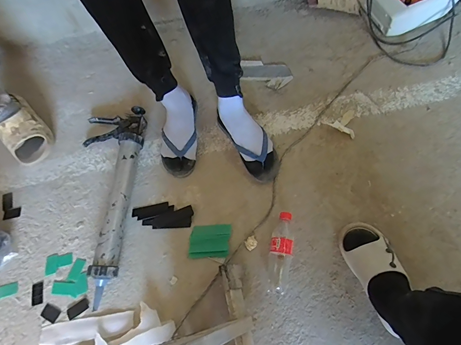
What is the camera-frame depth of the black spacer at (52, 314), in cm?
70.4
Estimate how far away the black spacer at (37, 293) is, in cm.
72.3
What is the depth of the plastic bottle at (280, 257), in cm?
70.6
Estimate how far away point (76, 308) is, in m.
0.70
